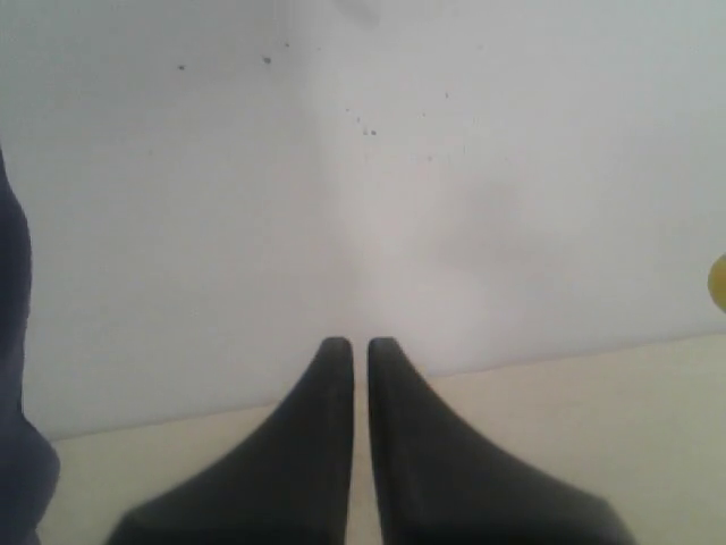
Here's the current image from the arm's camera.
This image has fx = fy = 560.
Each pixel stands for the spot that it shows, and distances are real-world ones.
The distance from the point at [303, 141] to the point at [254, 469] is 0.533 m.
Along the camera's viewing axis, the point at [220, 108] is 0.558 m out.
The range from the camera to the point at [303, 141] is 0.579 m.
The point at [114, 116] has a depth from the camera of 0.547 m.
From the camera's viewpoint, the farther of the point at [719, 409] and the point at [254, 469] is the point at [719, 409].
